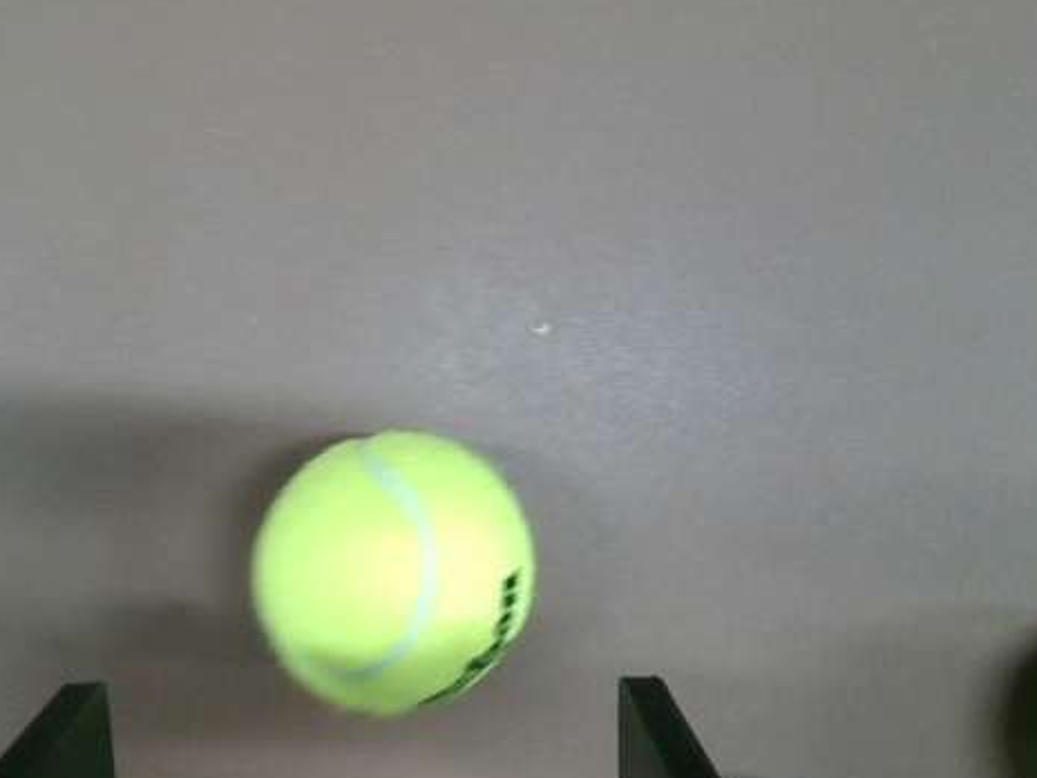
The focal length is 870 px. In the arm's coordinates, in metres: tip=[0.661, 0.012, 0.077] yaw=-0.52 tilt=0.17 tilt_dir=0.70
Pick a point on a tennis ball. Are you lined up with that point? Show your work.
Tennis ball: pixel (396, 544)
Where the gripper would land: (366, 660)
Gap right in the picture ≈ 0.006 m
Gap up in the picture ≈ 0.025 m
Picture right, in the arm's axes = (cos(yaw), sin(yaw)) = (cos(-0.52), sin(-0.52)) = (0.868, -0.497)
Picture up, in the arm's axes = (-sin(yaw), cos(yaw)) = (0.497, 0.868)
Move = gap right * picture right + gap up * picture up = 0.006 * (0.868, -0.497) + 0.025 * (0.497, 0.868) = (0.018, 0.019) m
New position = tip + move = (0.661, 0.012) + (0.018, 0.019) = (0.679, 0.031) m
Length of the move = sqrt(0.018^2 + 0.019^2) = 0.026 m
Lined up (within 0.02 m)? 0.026 >= 0.02, so no
